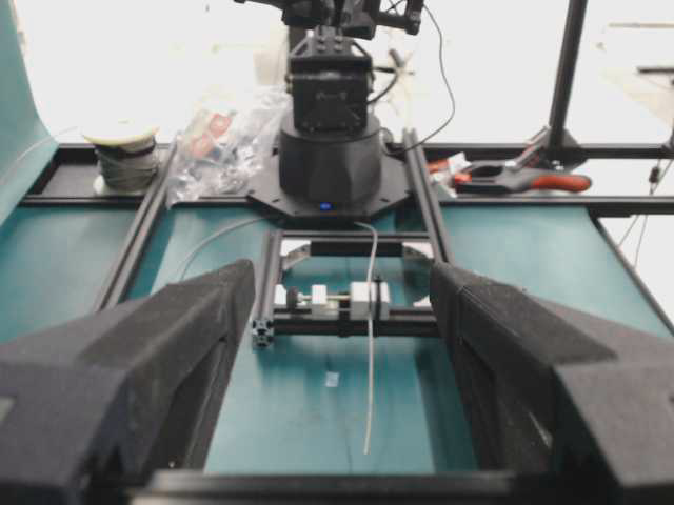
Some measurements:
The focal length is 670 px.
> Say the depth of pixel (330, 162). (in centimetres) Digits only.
76.4
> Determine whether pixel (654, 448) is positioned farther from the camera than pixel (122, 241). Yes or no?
no
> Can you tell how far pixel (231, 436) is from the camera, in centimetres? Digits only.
50.4
